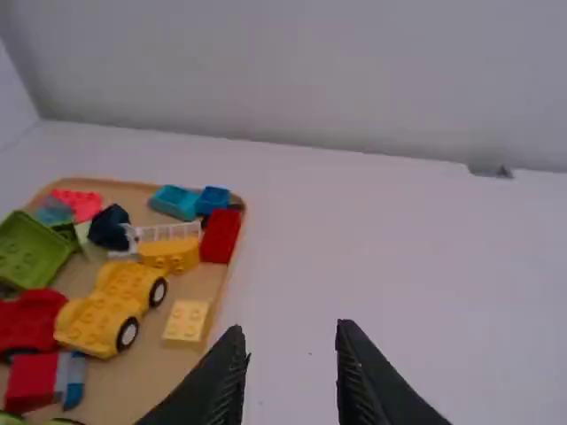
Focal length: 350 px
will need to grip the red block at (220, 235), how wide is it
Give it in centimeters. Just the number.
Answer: 3.7
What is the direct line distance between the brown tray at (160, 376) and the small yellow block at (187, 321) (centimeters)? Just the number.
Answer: 4.8
